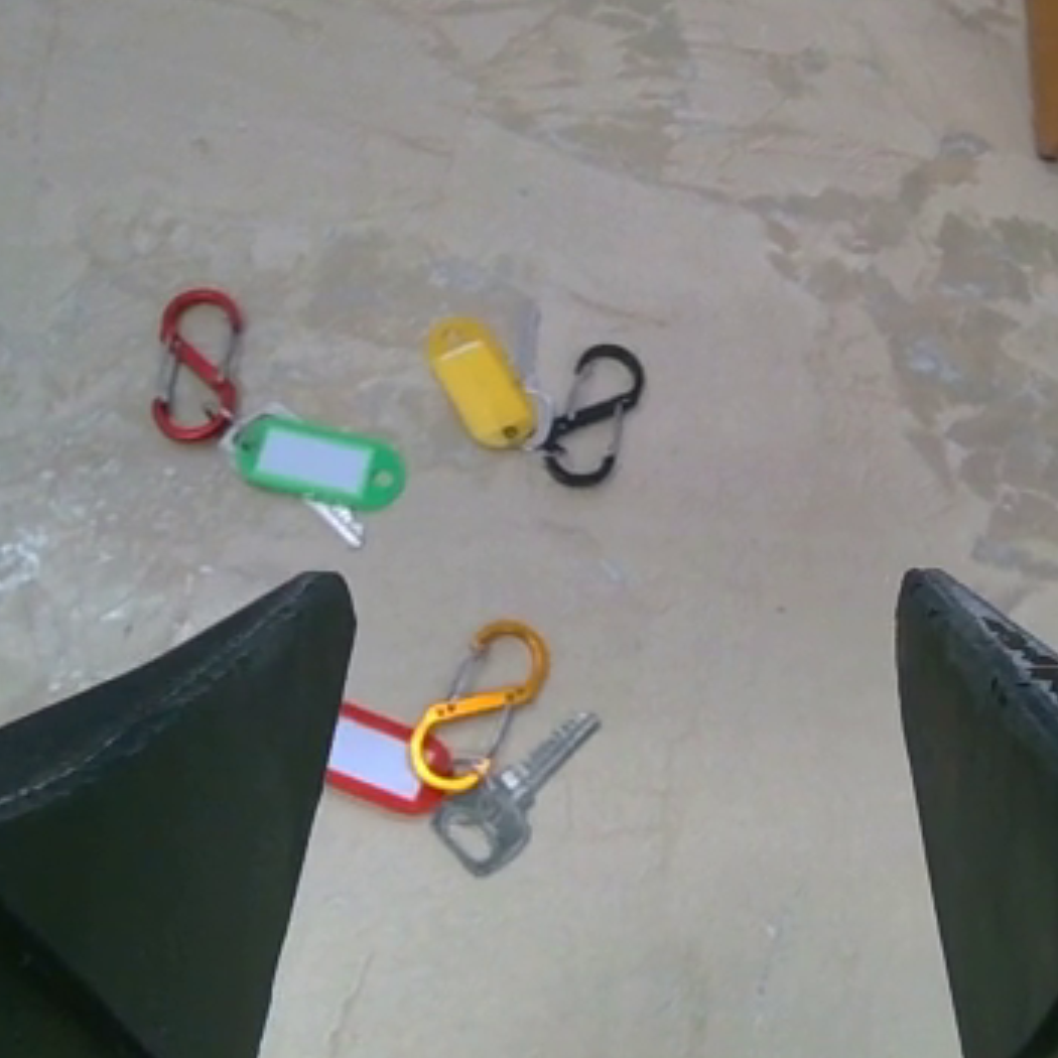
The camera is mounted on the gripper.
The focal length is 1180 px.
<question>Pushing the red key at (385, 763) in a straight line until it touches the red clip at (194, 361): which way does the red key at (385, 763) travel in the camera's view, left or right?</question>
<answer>Left.</answer>
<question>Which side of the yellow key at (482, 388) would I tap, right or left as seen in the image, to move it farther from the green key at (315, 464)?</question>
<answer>Left.</answer>
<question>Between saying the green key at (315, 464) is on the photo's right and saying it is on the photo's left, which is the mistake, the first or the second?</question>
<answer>The first.</answer>
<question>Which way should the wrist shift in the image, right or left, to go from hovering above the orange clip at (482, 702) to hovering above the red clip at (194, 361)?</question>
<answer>Left.</answer>
